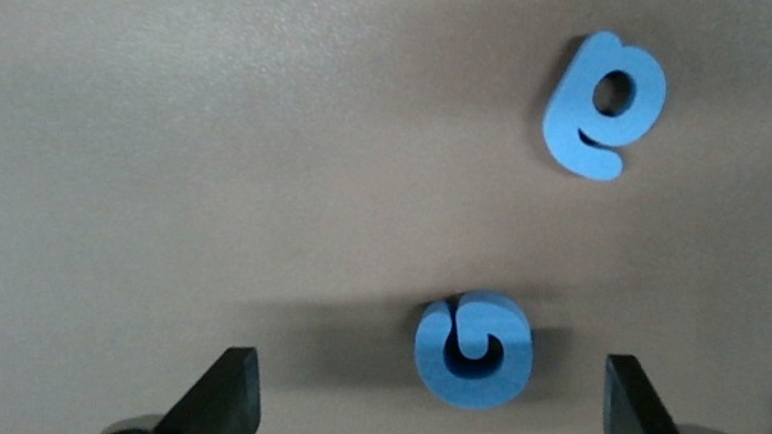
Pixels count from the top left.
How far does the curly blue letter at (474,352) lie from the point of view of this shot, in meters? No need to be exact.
Looking through the camera, the curly blue letter at (474,352) is about 0.16 m away.
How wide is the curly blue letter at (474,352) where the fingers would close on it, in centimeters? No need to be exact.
To grasp the curly blue letter at (474,352), the gripper must open about 3 cm.
